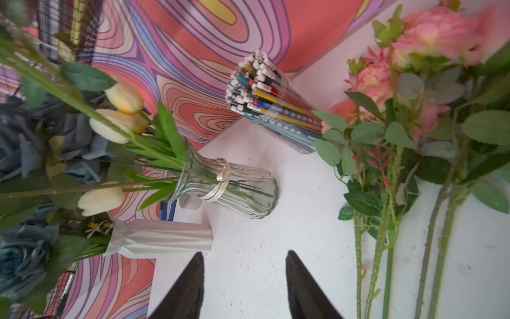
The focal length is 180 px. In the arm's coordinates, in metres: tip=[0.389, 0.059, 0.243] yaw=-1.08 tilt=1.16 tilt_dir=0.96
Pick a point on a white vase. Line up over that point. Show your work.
White vase: at (142, 238)
Going straight down, the gripper lands at: (371, 263)
Error right in the image ≈ -0.395 m
Error up in the image ≈ 0.041 m
Image right, in the arm's axes = (cos(yaw), sin(yaw)) = (cos(-1.08), sin(-1.08)) = (0.471, -0.882)
Image up, in the arm's axes = (-sin(yaw), cos(yaw)) = (0.882, 0.471)
Move = error right · image right + error up · image up = -0.395 · (0.471, -0.882) + 0.041 · (0.882, 0.471) = (-0.150, 0.368) m
Target = tip + move = (0.389, 0.059) + (-0.150, 0.368) = (0.239, 0.427) m
Distance to move = √((-0.150)² + 0.368²) = 0.397 m
Lined up to begin with (within 0.02 m)? 0.397 ≥ 0.02, so no
